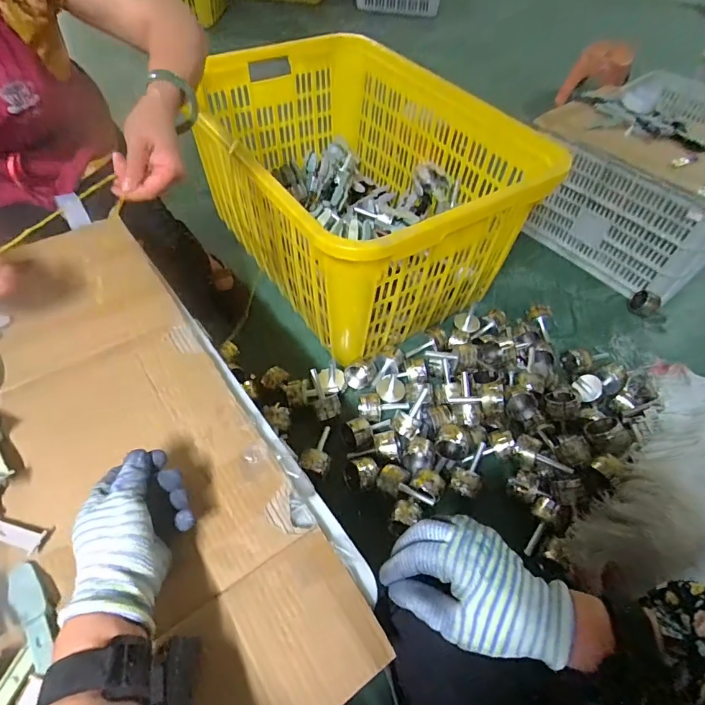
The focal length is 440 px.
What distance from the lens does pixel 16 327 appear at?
0.538 metres

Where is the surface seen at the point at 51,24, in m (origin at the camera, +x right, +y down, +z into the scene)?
(-0.433, -0.472, 0.634)

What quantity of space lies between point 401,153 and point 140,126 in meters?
1.012

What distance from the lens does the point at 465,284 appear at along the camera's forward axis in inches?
43.29

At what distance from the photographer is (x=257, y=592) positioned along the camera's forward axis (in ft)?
1.216

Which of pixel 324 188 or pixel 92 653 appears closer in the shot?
pixel 92 653

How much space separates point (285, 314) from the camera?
124.7 centimetres

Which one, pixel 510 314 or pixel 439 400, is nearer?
pixel 439 400

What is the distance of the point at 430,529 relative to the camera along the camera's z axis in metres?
0.353

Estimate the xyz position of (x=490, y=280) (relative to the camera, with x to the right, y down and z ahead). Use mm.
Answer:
(381, -199, 1220)

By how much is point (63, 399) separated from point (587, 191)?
151.4 centimetres

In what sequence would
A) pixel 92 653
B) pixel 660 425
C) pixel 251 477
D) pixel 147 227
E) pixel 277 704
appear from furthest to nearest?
1. pixel 660 425
2. pixel 147 227
3. pixel 251 477
4. pixel 277 704
5. pixel 92 653

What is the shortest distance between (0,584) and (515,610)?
41.5cm

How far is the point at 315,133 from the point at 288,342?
79.8 centimetres

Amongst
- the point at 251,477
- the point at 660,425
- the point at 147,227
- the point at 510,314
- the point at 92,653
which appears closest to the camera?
the point at 92,653

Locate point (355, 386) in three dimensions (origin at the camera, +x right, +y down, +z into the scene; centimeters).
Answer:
(0.6, 7.7, 100.4)

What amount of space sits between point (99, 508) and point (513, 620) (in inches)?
12.48

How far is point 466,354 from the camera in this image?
3.158 ft

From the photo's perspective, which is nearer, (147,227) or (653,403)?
(147,227)

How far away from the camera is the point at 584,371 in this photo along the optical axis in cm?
112.0

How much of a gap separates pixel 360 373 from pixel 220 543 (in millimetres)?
647

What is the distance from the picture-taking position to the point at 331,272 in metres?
0.804

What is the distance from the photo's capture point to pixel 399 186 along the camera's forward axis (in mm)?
1420
